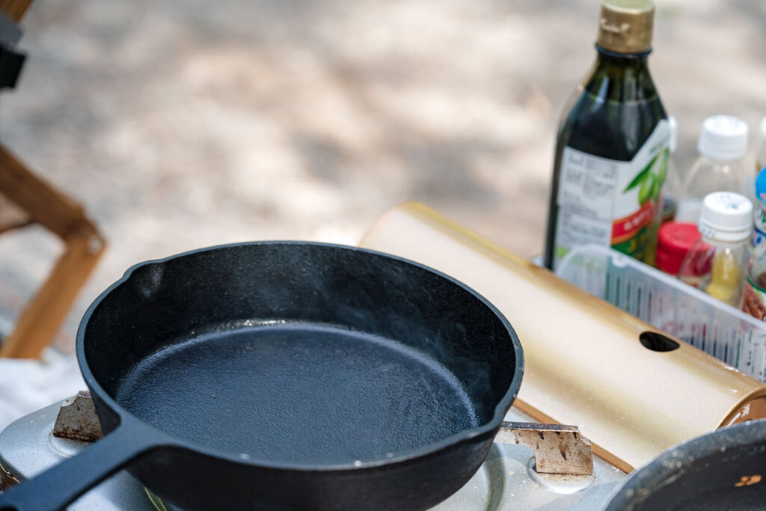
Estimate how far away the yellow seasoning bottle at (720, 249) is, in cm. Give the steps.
Edge pixels: (736, 192), (710, 296)
Real size ≈ 6.9 cm
Size in pixels = √((736 - 710)² + (296 - 192)²) = 107 px
Focal length ≈ 2100 px
Depth = focal length · real size / size in pixels = 2100 · 6.9 / 107 = 135.4 cm
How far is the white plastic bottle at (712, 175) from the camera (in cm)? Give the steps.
Edge pixels: (719, 115), (695, 222)
Real size ≈ 7.5 cm
Size in pixels = √((719 - 695)² + (222 - 115)²) = 110 px
Depth = focal length · real size / size in pixels = 2100 · 7.5 / 110 = 143.2 cm
